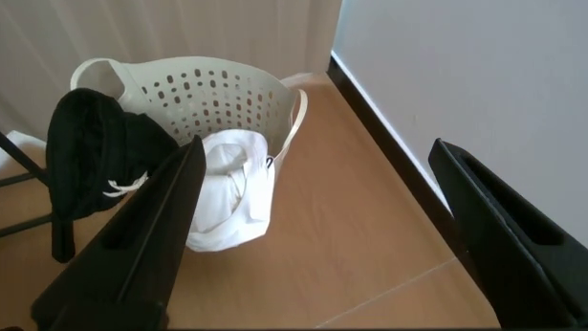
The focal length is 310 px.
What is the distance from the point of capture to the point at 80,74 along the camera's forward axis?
23.64 inches

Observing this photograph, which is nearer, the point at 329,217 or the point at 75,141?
the point at 75,141

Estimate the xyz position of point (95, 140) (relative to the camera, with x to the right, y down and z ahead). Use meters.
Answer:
(-0.364, -0.046, 0.568)

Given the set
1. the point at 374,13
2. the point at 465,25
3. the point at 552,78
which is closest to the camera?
the point at 552,78

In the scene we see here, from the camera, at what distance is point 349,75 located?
112.7 cm

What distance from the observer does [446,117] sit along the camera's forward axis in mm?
776

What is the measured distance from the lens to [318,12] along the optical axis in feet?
3.357

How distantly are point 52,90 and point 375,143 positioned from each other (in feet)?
3.359

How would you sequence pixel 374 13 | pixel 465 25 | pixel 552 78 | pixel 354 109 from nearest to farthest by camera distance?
pixel 552 78, pixel 465 25, pixel 374 13, pixel 354 109

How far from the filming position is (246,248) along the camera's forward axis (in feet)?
2.778

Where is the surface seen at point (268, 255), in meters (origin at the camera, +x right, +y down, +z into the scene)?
(-0.068, 0.243, 0.839)

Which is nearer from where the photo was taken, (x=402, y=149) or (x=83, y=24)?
(x=83, y=24)

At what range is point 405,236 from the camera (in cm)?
89.6

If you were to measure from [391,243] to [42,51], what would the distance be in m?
1.088

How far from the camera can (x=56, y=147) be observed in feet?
1.808

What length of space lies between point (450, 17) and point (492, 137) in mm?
279

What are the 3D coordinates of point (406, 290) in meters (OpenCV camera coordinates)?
(0.296, 0.327, 0.809)

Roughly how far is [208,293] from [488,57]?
32.60 inches

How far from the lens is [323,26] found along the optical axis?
1.064 meters

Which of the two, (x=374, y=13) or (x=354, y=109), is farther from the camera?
(x=354, y=109)

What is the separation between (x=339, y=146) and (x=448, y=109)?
391mm

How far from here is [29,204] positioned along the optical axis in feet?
2.867

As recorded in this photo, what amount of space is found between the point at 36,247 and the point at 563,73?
1.224m
